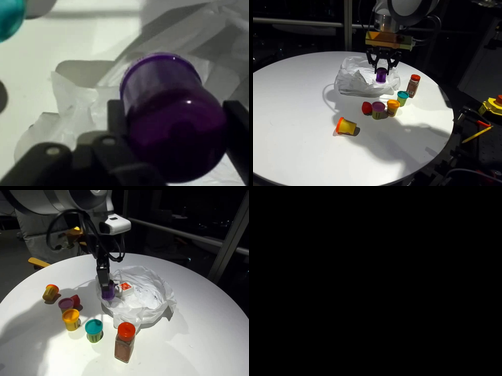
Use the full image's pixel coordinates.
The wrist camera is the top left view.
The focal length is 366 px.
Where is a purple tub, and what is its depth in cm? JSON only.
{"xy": [171, 125], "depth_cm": 15.1}
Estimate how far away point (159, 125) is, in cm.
15.1
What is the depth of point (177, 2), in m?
0.26
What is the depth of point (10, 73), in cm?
29.4
